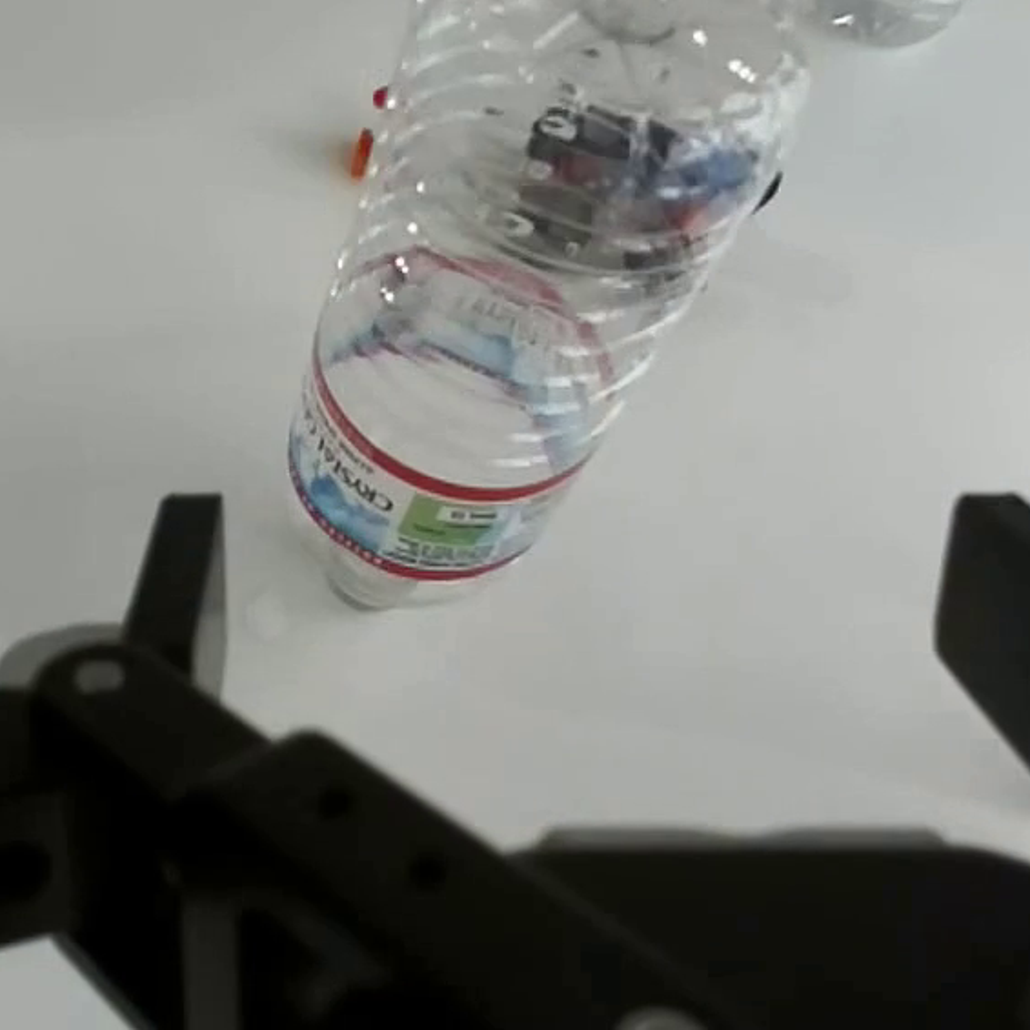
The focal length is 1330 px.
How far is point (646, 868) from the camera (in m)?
0.094
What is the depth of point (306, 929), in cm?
8.4
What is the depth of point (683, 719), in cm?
35.0
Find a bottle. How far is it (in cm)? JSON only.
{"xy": [599, 77], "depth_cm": 19.8}
